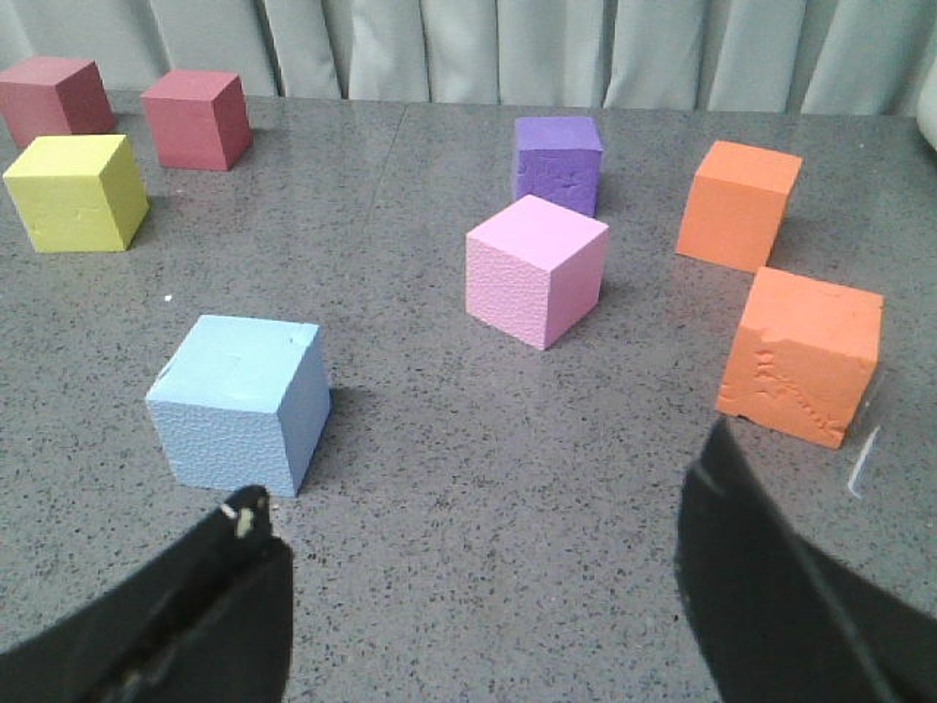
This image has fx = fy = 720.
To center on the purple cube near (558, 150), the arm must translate right.
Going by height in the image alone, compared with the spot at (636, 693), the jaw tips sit higher.
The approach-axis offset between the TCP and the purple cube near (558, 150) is 42.6cm.
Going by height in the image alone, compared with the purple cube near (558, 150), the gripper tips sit lower.
